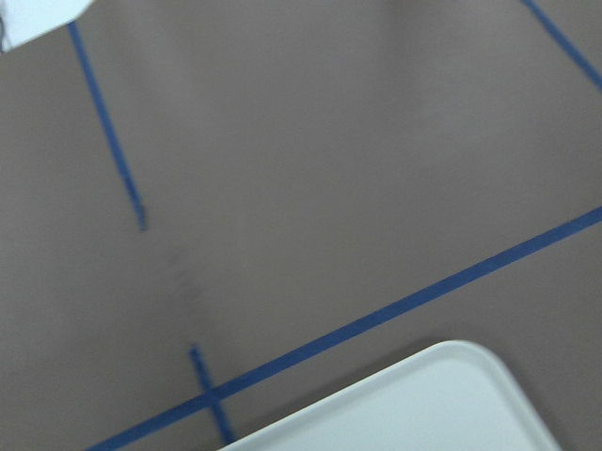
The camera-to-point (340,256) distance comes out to 14 in.
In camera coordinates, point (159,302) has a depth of 15 in.
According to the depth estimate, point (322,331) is 14 in from the camera.
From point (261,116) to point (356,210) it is 5 in.
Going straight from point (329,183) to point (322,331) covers 5 in.
